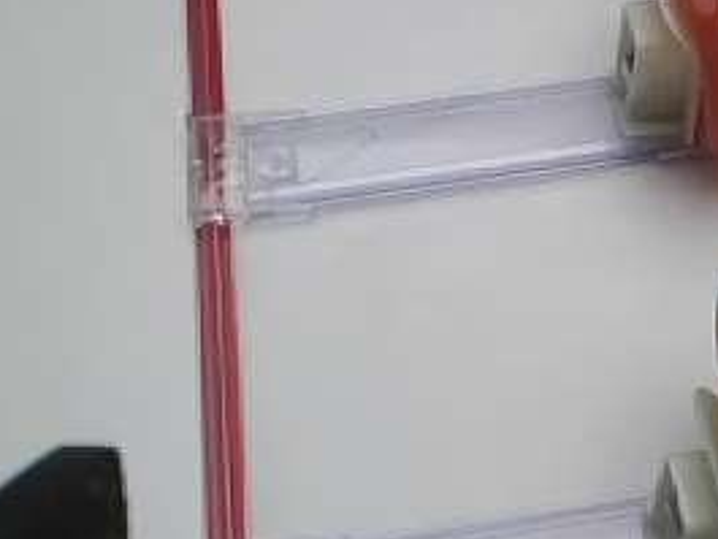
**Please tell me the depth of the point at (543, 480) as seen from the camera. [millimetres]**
I'd estimate 347 mm.

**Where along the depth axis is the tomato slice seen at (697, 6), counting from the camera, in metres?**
About 0.353 m.

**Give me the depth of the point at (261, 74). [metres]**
The point at (261, 74) sits about 0.431 m away.

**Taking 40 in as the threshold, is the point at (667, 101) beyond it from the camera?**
No

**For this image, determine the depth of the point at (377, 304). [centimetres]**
38.1 cm.

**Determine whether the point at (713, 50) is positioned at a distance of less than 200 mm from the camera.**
No

